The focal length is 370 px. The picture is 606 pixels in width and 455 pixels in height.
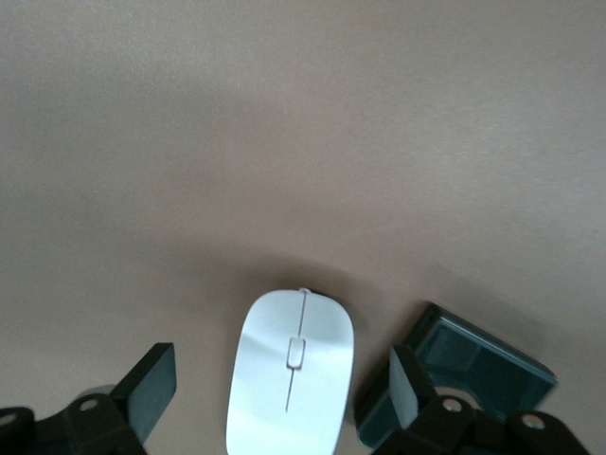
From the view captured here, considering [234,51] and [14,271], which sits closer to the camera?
[234,51]

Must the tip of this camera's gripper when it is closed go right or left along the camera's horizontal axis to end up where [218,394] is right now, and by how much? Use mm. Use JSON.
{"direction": "left", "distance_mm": 38}

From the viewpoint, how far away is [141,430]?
4.75 inches

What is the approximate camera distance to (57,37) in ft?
0.533

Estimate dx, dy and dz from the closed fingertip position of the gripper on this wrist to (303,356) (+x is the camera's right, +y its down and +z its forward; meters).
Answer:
(0.009, -0.004, 0.005)

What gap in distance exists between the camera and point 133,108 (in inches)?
6.63

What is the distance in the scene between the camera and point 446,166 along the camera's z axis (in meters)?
0.170

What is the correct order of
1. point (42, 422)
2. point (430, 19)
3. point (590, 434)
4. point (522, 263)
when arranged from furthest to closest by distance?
point (590, 434) > point (522, 263) > point (430, 19) > point (42, 422)

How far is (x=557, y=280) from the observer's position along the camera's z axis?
0.595 feet

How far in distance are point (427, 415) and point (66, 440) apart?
0.098 metres

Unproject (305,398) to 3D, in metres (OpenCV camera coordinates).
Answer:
(0.000, 0.078, 0.171)

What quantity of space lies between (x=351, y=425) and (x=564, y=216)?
0.154 m

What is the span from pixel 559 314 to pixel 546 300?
0.035 feet

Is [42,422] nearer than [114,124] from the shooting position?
Yes

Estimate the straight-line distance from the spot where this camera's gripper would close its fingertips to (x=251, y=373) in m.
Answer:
0.018

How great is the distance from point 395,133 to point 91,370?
203 mm

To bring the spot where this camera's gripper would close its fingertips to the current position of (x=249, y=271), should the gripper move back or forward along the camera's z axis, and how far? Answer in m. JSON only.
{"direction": "forward", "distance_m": 0.021}

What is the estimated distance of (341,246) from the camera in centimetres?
18.0

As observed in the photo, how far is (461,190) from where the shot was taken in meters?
0.173

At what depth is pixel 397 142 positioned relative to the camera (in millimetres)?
168

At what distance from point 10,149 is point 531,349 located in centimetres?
27.9

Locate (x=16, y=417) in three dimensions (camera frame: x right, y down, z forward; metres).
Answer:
(-0.079, 0.051, 0.100)

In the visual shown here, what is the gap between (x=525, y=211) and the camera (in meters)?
0.174

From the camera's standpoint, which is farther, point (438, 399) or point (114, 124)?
point (114, 124)

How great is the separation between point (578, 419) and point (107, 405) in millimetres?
232

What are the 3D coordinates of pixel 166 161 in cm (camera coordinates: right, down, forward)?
(-6.6, -3.3, 17.4)

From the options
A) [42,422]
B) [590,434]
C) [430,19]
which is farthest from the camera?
[590,434]
